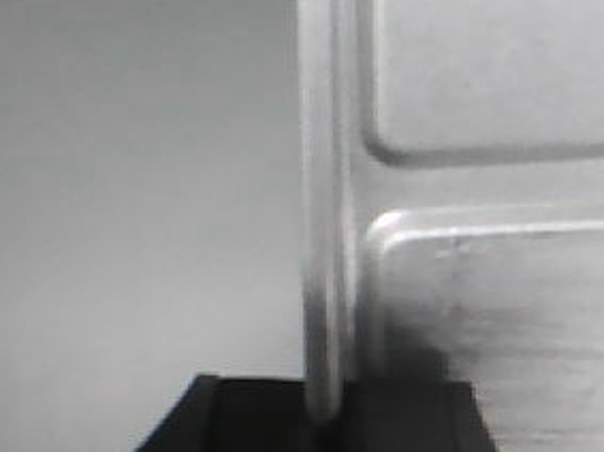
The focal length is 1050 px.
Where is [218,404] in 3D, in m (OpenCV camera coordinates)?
(-0.008, 0.018, 0.106)

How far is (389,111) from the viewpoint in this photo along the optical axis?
12.4 cm

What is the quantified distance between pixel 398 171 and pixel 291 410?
0.112 feet

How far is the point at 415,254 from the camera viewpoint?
127mm

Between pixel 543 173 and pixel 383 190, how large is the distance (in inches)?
0.77

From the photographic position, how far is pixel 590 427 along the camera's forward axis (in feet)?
0.442

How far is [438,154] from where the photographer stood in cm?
12.5

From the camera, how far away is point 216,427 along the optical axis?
10.2 centimetres

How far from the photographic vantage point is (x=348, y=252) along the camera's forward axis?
0.125 m

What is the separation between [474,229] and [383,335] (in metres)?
0.017

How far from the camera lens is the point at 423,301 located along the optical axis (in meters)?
0.128

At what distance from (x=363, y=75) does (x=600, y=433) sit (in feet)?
0.181

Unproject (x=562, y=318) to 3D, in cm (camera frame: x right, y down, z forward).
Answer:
(3.2, 1.1, 12.8)

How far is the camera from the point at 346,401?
0.109 metres

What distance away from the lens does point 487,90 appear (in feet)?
0.408

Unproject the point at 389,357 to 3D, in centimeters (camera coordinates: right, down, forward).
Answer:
(1.1, 1.6, 12.8)
